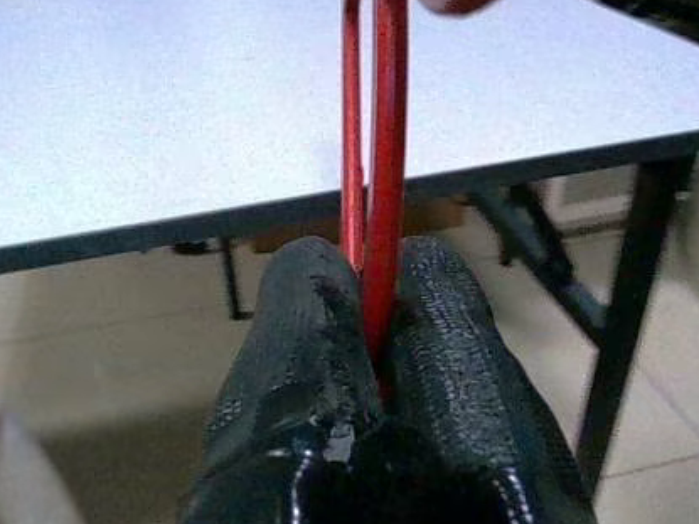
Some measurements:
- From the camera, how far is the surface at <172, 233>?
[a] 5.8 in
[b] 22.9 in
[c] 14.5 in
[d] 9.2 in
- [c] 14.5 in
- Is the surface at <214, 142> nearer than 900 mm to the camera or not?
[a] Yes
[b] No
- [a] Yes
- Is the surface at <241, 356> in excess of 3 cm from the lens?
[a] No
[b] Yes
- [b] Yes
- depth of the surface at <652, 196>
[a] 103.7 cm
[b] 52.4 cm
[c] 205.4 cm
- [b] 52.4 cm
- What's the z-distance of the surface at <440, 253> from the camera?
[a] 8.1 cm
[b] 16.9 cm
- [a] 8.1 cm
